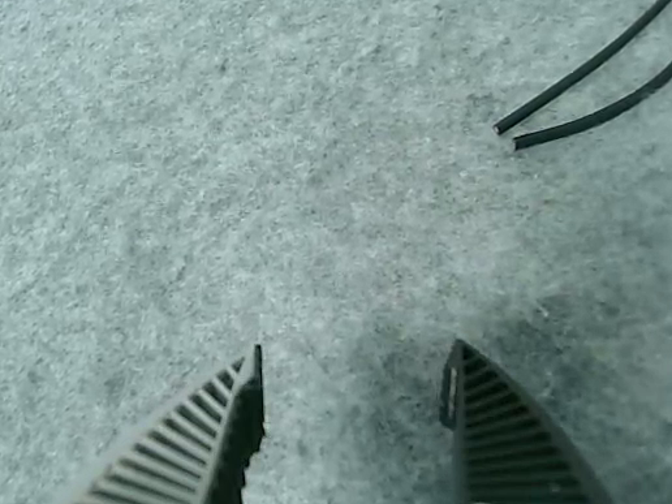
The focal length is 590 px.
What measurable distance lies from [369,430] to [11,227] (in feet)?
0.572

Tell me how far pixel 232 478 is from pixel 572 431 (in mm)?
100

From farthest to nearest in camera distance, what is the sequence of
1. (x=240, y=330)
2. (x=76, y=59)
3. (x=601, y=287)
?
(x=76, y=59) > (x=240, y=330) > (x=601, y=287)

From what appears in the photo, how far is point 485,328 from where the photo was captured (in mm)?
175

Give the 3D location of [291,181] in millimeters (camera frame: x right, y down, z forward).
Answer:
(-17, -26, 217)

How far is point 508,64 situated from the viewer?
0.216 metres

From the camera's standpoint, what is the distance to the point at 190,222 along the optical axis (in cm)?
21.9

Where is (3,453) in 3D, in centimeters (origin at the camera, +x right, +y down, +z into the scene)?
(-11.4, 6.9, 19.7)

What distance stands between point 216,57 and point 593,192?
0.535 feet

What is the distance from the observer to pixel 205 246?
8.38 inches

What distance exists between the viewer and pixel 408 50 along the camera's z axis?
0.231 meters

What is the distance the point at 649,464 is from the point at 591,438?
0.014 m

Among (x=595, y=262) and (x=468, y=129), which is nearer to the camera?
(x=595, y=262)

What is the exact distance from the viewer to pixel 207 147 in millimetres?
234

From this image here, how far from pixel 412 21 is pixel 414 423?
15.8 cm

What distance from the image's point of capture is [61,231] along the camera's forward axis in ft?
0.769

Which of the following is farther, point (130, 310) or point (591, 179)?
point (130, 310)

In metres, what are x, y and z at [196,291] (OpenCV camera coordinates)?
(-0.049, 0.014, 0.205)

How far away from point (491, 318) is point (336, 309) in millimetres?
48

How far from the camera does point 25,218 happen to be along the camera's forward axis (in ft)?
0.799

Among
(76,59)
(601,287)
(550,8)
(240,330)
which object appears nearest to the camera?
(601,287)

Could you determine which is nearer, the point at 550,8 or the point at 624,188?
the point at 624,188

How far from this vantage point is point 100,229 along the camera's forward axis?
0.229 m
